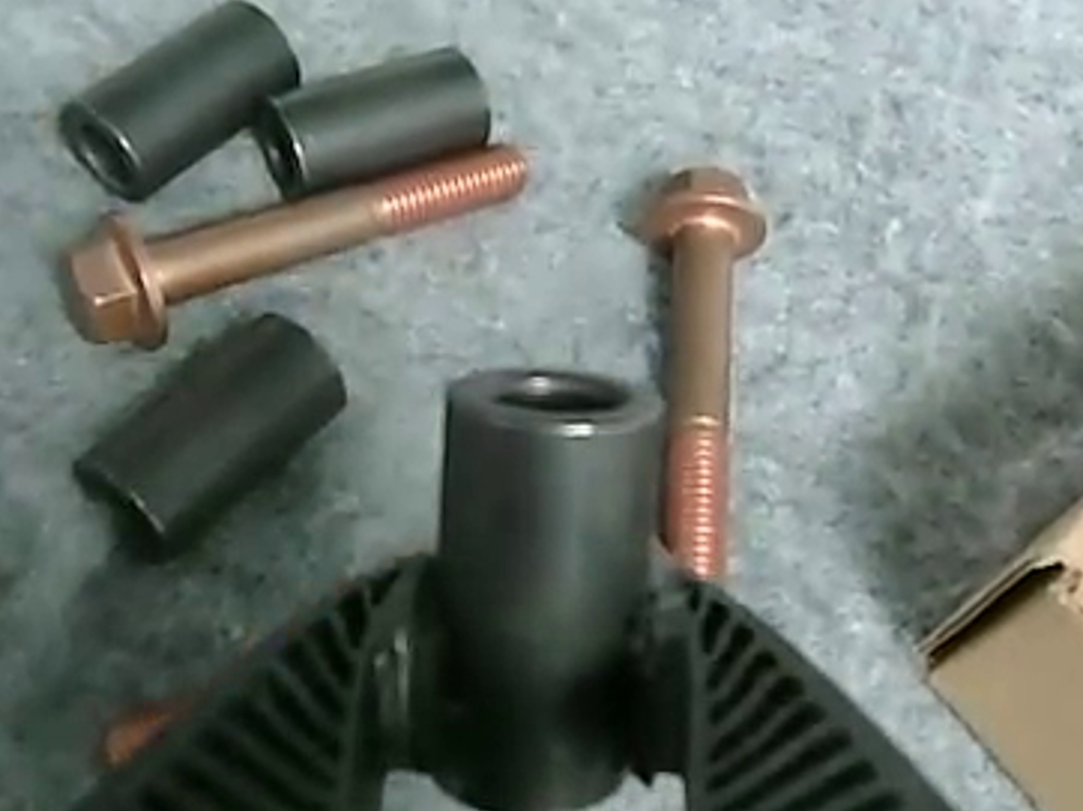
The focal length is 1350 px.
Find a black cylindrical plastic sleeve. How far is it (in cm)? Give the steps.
Location: (160, 115)
Endpoints: (85, 165), (281, 28)
Size in pixels = sqrt((281 - 85)**2 + (165 - 28)**2) = 239 px
True size ~ 3.6 cm
Distance from the camera = focal length * true size / size in pixels = 1350 * 3.6 / 239 = 20.3 cm
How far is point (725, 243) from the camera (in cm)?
21.5
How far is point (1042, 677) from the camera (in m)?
0.172
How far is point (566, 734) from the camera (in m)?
0.120
